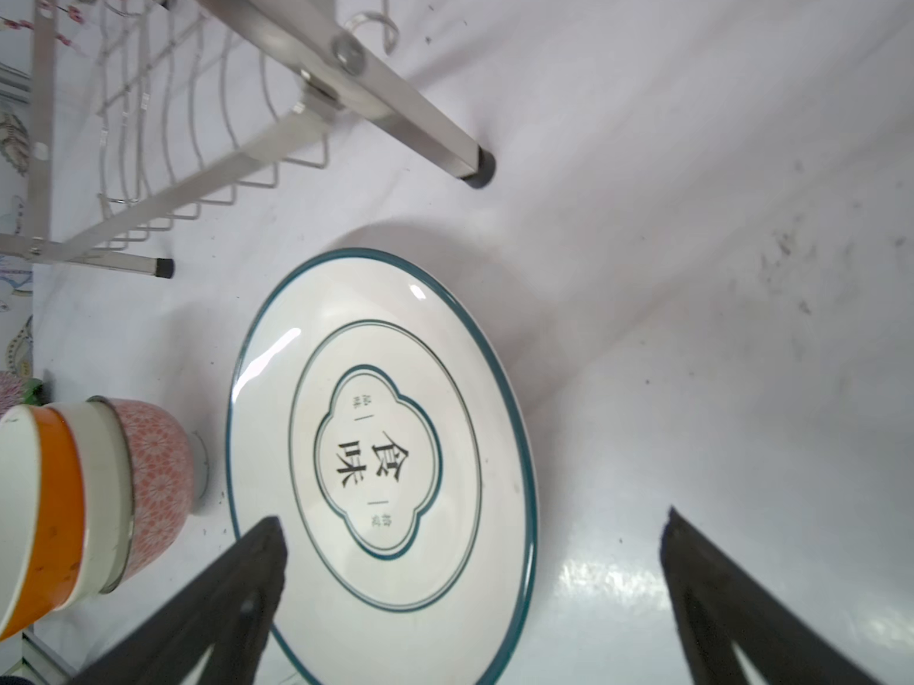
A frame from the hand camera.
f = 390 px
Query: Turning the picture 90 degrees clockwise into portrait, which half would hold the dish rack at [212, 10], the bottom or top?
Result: top
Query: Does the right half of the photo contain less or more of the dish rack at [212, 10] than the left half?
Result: less
